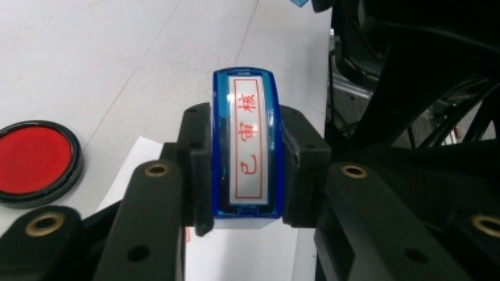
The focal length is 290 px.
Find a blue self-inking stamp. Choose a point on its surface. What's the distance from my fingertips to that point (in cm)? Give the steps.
Where the fingertips would meet: at (232, 143), depth ≈ 10.8 cm
Blue self-inking stamp: at (248, 152), depth ≈ 9.6 cm
Forward = object depth - fingertip depth = 9.6 - 10.8 = -1.2 cm
Right of the fingertips ≈ 0.5 cm
Down from the fingertips ≈ 0.3 cm
Distance = √(forward² + right² + down²) = √((-1.2)² + 0.5² + 0.3²) = 1.3 cm
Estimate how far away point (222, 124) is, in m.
0.098
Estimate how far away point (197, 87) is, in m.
0.286
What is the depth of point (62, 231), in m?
0.058
